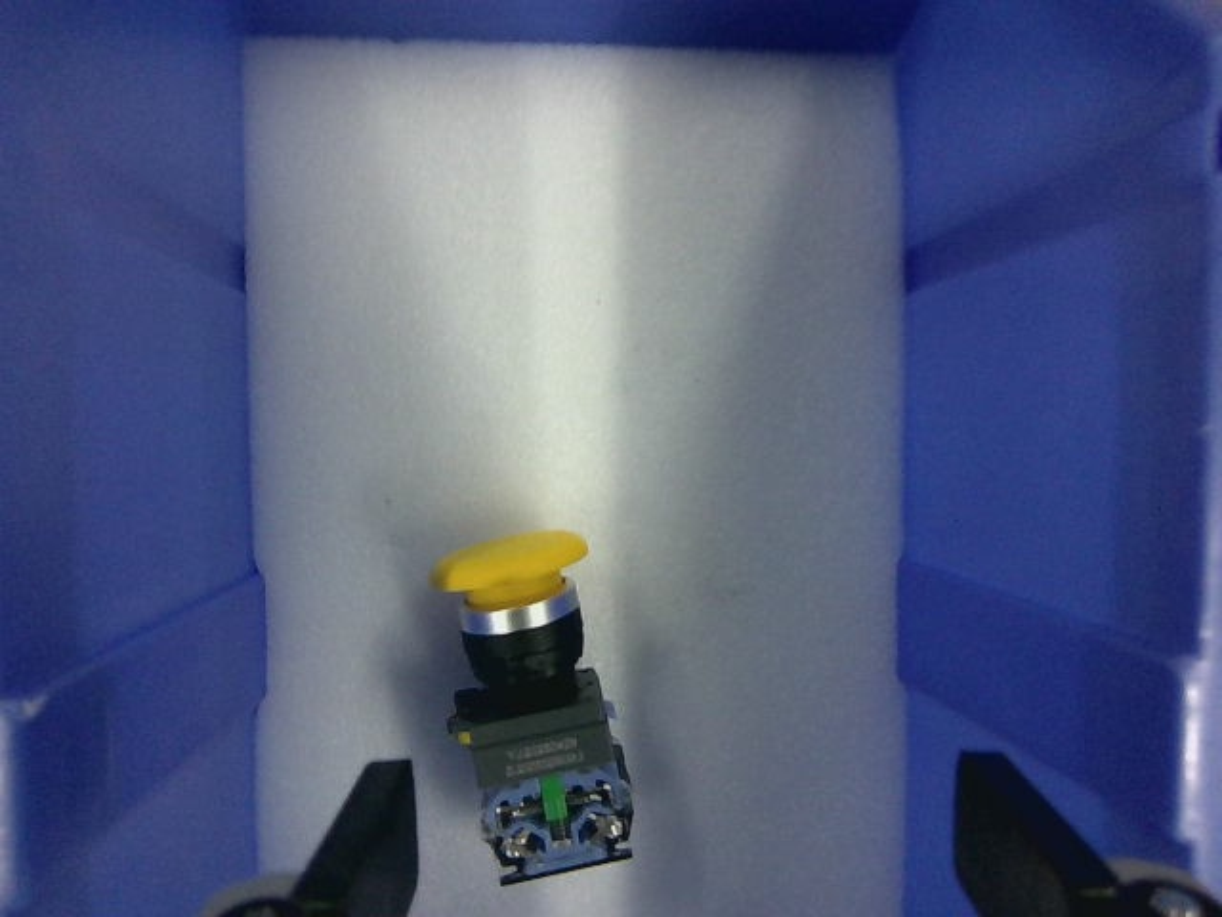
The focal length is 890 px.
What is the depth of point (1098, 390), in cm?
17.5
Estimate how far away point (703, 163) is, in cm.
25.2
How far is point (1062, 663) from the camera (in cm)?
18.6
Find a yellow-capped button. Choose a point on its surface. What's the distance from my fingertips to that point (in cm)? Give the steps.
Where the fingertips would meet: at (680, 778), depth ≈ 16.0 cm
Yellow-capped button: at (510, 572), depth ≈ 21.3 cm
Ahead = object depth − fingertip depth = 21.3 − 16.0 = 5.3 cm
Right of the fingertips ≈ -3.7 cm
Down from the fingertips ≈ -3.0 cm
Total distance = √(ahead² + right² + down²) = √(5.3² + (-3.7)² + (-3.0)²) = 7.1 cm
